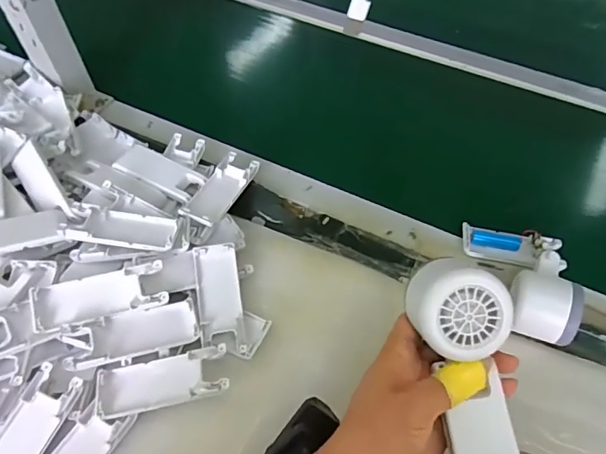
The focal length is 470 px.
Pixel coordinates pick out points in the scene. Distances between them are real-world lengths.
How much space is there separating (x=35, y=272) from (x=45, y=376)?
9.0 cm

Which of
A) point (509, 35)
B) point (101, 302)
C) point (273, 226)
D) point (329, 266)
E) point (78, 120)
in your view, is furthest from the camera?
point (509, 35)

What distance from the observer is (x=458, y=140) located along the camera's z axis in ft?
2.745

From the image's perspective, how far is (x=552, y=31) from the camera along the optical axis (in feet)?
2.630

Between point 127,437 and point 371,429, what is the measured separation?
0.702ft

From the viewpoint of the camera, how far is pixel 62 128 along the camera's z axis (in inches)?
21.06

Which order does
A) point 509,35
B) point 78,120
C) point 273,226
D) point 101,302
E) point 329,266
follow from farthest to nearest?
1. point 509,35
2. point 78,120
3. point 273,226
4. point 329,266
5. point 101,302

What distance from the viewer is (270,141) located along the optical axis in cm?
85.7

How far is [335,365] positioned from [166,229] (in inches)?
7.96

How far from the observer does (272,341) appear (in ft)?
1.378

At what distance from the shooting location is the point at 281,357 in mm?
411

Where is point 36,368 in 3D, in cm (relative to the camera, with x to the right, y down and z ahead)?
(-21.7, 11.6, 39.8)

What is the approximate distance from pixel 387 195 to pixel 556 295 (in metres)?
0.500

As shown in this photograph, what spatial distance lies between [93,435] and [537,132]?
0.756 m

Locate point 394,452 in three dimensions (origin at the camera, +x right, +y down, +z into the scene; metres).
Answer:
(0.053, 0.130, 0.269)

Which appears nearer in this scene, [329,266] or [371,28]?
[329,266]

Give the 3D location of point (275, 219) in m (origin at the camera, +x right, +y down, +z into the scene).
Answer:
(-0.030, -0.008, 0.524)

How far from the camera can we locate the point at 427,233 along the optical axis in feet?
1.657

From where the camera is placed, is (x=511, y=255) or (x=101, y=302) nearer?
(x=101, y=302)

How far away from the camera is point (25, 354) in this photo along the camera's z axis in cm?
40.0

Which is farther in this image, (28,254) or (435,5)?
(435,5)

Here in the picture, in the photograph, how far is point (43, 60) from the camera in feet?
1.886

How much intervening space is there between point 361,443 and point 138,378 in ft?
0.691
